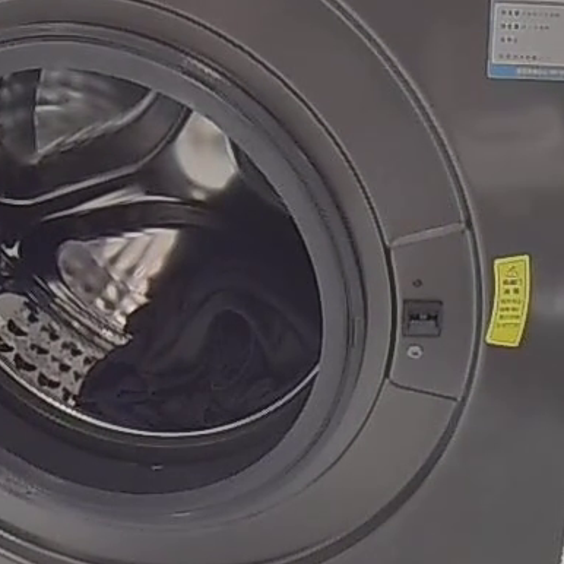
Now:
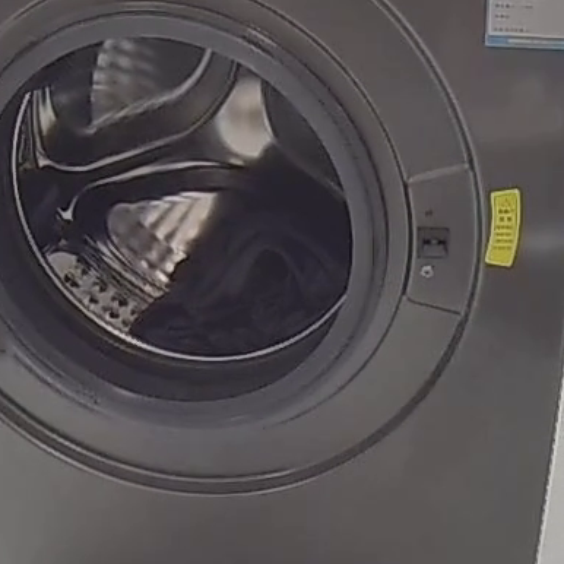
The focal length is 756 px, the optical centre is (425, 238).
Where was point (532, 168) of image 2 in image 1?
[548, 220]
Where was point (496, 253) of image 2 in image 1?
[500, 331]
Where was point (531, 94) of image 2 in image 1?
[547, 132]
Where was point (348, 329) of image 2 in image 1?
[320, 416]
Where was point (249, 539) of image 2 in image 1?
out of view
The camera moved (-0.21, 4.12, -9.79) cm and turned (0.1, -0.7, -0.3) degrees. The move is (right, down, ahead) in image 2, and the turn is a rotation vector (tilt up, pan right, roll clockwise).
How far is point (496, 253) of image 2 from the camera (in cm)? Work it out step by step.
In image 1: (500, 331)
Lens distortion: small
With the camera's turn undone = (500, 331) rotated by (-0.1, 0.7, 0.3) degrees = (509, 333)
Disparity in y = 333 − 253 = 80 px
Pixels from centre = 333 − 238 = 95 px
Depth = (focal length × move down − pixels from centre × move ahead) / disparity = (756 × 4.12 − 95 × (-9.79)) / 80 = (3114.72 − (-930.05)) / 80 = 4044.77 / 80 = 50.6 cm
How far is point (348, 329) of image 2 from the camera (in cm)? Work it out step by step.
In image 1: (320, 416)
Lens distortion: small
With the camera's turn undone = (320, 416) rotated by (-0.1, 0.7, 0.3) degrees = (328, 417)
Disparity in y = 417 − 329 = 88 px
Pixels from centre = 417 − 238 = 179 px
Depth = (focal length × move down − pixels from centre × move ahead) / disparity = (756 × 4.12 − 179 × (-9.79)) / 88 = (3114.72 − (-1752.41)) / 88 = 4867.13 / 88 = 55.3 cm
